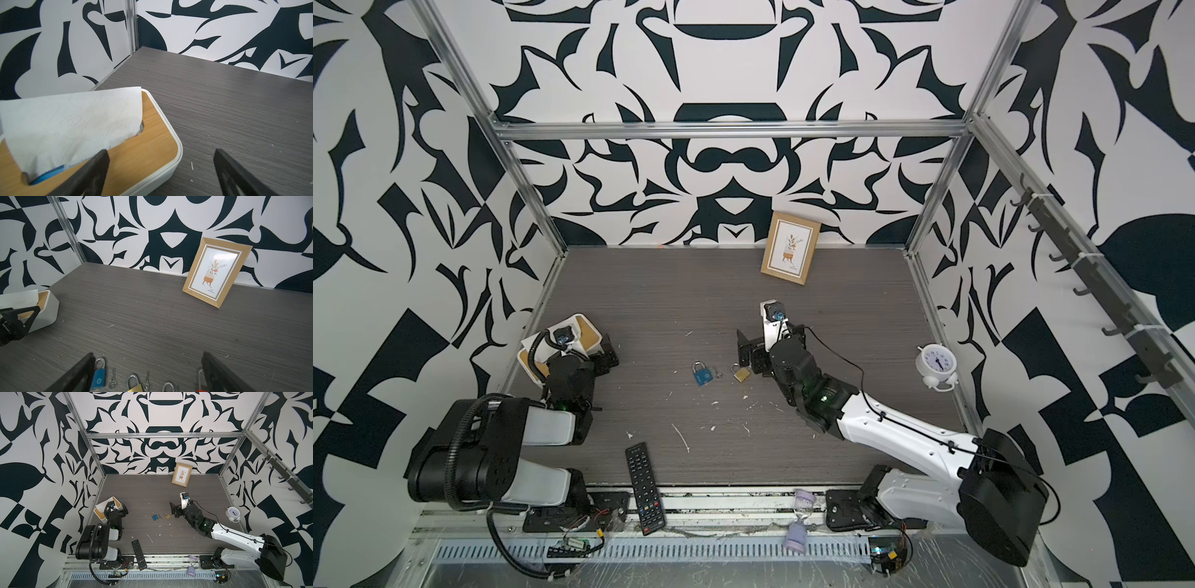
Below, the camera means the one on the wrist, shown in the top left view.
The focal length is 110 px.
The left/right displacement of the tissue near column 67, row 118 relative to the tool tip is 4 inches to the left.
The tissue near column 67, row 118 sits 5 inches from the camera.
